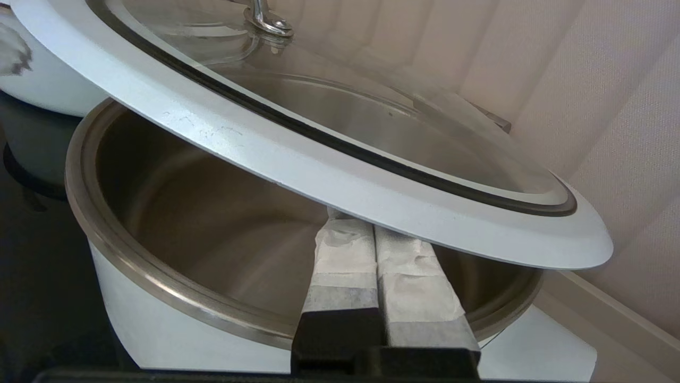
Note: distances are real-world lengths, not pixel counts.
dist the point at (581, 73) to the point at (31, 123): 57.3 cm
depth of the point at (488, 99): 38.8 cm
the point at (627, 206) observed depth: 31.5 cm
